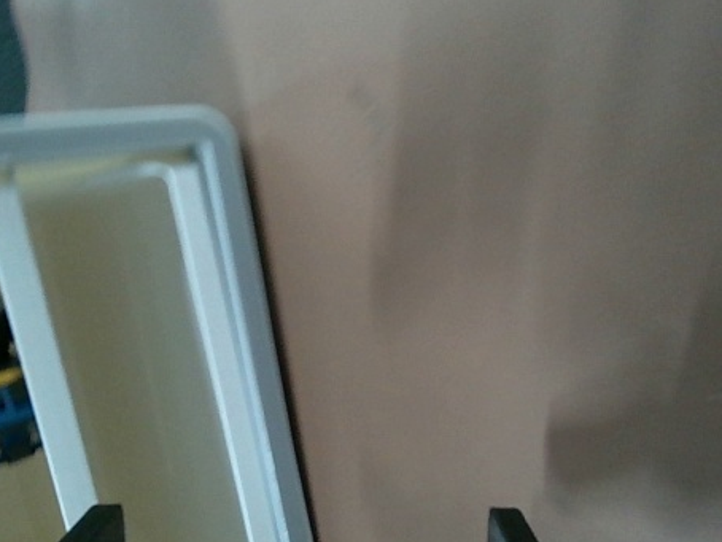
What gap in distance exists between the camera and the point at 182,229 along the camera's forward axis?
24.1 centimetres

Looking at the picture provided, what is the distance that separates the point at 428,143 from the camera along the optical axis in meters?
0.168

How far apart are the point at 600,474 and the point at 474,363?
43 millimetres

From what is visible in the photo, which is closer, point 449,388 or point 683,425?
point 683,425

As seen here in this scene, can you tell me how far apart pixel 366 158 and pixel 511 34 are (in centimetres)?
6.1

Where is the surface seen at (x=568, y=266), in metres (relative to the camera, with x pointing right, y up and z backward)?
(0.046, 0.001, -0.139)

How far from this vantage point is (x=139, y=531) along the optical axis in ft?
1.375

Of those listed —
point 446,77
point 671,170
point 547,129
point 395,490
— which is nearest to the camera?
point 671,170

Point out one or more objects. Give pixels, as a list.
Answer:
- drawer [215,398]

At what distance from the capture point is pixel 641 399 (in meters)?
0.130

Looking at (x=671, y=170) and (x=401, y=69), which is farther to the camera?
(x=401, y=69)

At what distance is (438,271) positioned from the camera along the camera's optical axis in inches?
6.81

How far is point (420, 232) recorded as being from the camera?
176 millimetres

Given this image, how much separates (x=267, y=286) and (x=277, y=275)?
0.011 m

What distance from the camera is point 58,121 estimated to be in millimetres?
210

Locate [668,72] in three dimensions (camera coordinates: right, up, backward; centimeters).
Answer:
(5.6, 3.6, -11.5)

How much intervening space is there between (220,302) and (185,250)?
0.081 ft

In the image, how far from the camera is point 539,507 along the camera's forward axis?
0.158m
